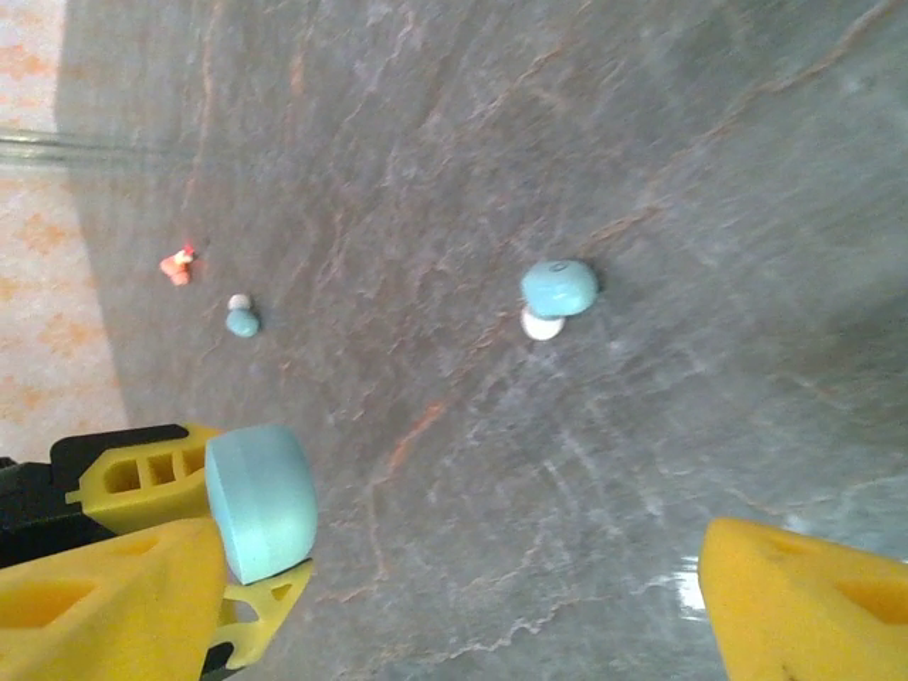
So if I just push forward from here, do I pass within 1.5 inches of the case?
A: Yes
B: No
B: No
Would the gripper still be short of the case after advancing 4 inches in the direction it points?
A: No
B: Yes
A: No
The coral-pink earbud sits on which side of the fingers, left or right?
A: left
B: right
A: left
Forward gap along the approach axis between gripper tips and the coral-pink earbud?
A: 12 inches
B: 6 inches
A: 12 inches
